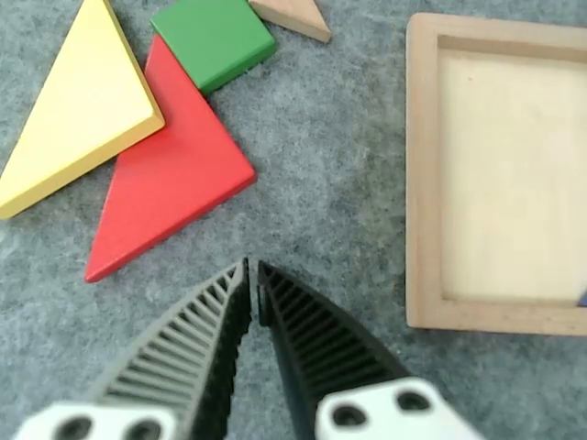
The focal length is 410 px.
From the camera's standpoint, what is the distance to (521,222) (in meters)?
0.16

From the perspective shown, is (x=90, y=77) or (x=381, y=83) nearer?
(x=90, y=77)

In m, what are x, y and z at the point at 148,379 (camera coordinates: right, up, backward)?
(-0.029, -0.032, -0.083)

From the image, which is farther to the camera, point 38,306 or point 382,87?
point 382,87

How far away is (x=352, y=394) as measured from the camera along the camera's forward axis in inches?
2.97

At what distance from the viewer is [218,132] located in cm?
15.0

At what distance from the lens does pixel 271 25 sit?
16.9 centimetres

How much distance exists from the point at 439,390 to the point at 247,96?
129 millimetres

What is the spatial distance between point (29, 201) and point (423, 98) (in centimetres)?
15.0

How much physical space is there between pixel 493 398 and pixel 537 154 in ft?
0.31

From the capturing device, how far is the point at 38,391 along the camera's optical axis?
5.37 inches

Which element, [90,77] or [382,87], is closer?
[90,77]

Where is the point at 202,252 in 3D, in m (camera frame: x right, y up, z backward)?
(-0.032, -0.011, -0.149)

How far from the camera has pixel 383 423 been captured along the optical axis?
7.0 cm

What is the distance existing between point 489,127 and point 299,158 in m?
0.08

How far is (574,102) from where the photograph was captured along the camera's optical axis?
170 millimetres

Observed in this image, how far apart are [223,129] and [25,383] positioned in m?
0.11

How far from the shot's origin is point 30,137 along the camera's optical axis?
0.468ft

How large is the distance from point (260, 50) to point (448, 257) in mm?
105

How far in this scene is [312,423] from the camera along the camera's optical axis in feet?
0.25

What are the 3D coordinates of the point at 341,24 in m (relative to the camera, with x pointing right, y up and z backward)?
(0.021, 0.081, -0.171)
